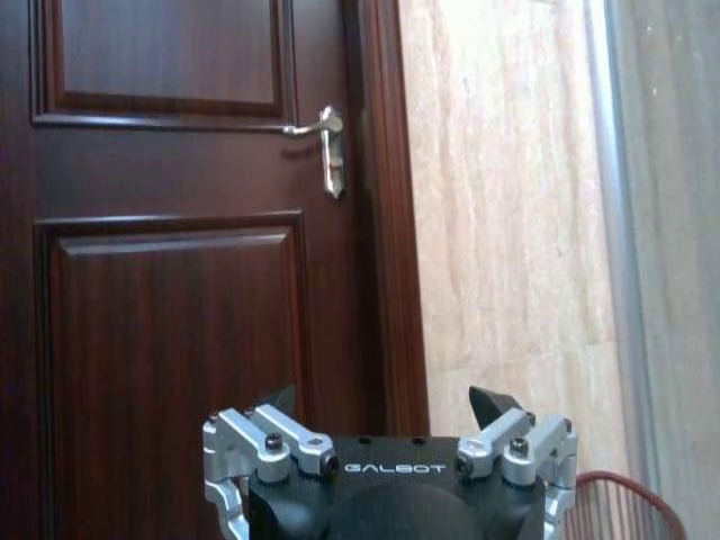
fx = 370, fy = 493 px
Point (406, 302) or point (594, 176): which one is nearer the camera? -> Point (406, 302).
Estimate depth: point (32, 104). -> 63.4 cm.
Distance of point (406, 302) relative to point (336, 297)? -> 15.9 cm.
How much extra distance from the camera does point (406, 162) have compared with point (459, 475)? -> 55.9 cm.
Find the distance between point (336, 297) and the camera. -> 76.2 cm.
